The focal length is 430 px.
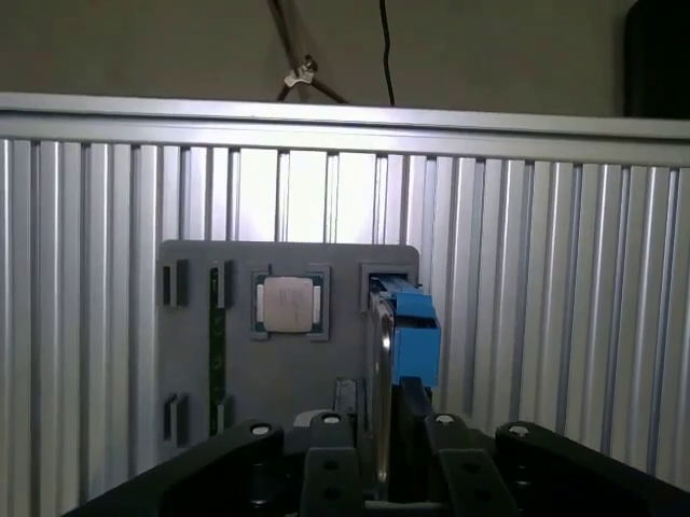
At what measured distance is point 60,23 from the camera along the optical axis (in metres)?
1.069

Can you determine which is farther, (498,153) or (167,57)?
(167,57)

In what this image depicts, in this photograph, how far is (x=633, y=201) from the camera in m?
0.346

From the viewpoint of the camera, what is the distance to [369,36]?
1100 mm

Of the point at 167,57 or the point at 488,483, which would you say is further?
the point at 167,57

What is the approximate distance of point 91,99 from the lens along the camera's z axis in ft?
1.093

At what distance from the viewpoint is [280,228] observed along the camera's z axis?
34.2cm

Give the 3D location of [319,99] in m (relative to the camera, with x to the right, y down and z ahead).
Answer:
(-0.053, -0.338, 0.871)

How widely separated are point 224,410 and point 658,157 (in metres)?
0.402

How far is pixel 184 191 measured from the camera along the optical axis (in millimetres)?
341

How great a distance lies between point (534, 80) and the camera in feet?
3.752

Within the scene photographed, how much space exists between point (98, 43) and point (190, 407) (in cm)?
111.7

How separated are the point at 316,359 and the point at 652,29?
4.281 feet

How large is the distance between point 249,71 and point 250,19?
5.13 inches

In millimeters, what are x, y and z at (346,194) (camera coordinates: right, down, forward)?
(1, -56, 340)

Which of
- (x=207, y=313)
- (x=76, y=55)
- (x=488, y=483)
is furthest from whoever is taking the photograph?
(x=76, y=55)

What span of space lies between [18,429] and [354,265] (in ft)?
1.019

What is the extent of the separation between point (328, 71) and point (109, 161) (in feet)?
2.883

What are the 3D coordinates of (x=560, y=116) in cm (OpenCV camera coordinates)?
(17.2, -11.9, 34.0)

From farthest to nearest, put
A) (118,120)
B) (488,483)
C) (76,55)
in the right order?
(76,55), (118,120), (488,483)

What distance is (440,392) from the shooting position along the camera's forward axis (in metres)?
0.350

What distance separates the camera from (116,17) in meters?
1.071

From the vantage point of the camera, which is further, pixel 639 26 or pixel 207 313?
pixel 639 26
